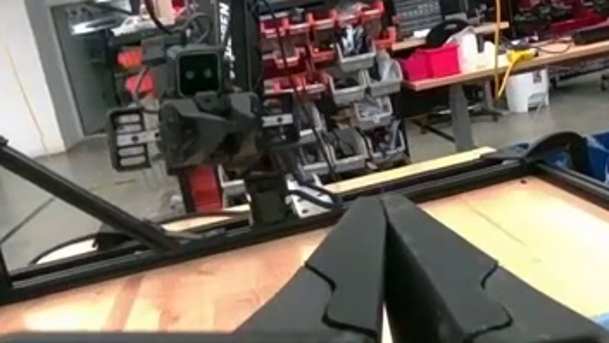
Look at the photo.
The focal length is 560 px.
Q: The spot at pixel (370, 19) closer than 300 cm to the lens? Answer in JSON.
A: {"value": true}
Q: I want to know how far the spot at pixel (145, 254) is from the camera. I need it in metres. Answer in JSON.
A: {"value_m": 0.714}
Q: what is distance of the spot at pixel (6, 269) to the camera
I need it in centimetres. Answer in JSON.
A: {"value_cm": 69.9}
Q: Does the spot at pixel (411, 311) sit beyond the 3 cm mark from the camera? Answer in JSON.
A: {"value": true}
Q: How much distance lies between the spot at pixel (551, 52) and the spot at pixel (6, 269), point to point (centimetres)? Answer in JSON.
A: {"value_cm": 216.4}
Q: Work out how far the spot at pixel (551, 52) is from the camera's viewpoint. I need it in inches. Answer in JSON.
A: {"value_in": 88.4}
